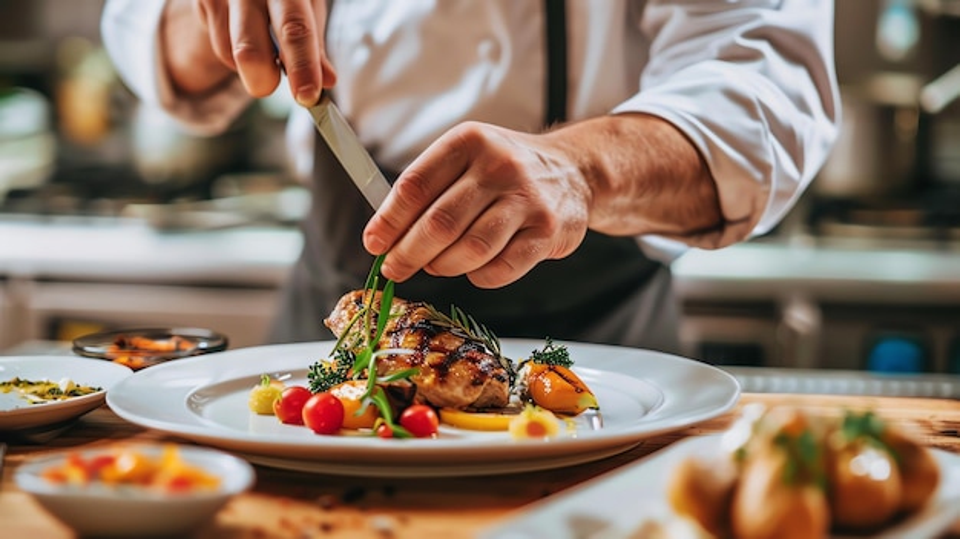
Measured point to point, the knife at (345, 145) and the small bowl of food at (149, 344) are 19.2cm apart.
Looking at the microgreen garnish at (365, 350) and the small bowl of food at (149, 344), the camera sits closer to the microgreen garnish.
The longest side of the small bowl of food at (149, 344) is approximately 8.8cm.
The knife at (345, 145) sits 88.7cm from the camera.
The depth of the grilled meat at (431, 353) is 88.2cm.
